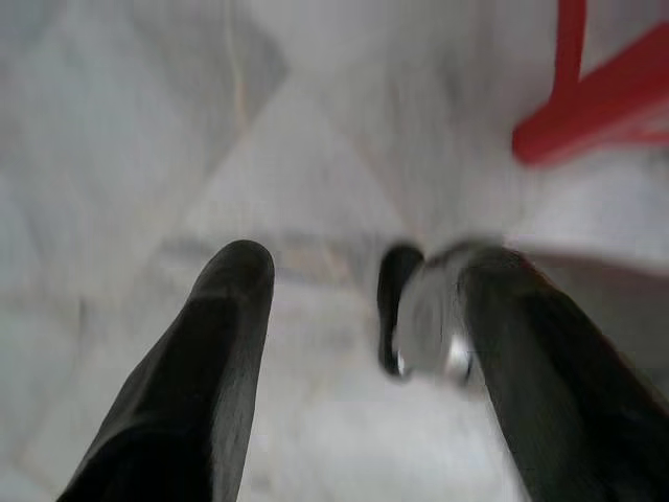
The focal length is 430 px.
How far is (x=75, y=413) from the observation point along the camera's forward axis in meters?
0.621

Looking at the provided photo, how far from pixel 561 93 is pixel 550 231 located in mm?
197

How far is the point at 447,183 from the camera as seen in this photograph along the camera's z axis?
622 millimetres

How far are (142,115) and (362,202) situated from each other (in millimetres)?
350

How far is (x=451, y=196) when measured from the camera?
62.2 cm

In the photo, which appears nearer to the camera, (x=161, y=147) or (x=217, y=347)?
(x=217, y=347)

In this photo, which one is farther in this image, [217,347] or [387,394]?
[387,394]

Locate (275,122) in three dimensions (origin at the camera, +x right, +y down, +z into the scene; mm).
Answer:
(-93, -188, 623)

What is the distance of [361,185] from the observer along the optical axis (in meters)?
0.622

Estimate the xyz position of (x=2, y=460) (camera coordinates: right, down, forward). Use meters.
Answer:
(-0.494, 0.310, 0.622)

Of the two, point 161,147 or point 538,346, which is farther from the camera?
point 161,147

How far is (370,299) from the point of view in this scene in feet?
2.035

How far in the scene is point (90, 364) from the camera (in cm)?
62.1

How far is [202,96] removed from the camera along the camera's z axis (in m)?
0.625

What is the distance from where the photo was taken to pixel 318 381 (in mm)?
618

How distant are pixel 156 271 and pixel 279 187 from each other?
0.220 metres

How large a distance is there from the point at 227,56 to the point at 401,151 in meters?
0.294

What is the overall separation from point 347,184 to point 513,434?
56.0cm

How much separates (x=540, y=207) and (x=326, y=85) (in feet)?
1.195

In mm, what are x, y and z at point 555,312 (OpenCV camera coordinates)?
(37, 10, 71)

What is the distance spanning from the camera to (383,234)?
24.46 inches
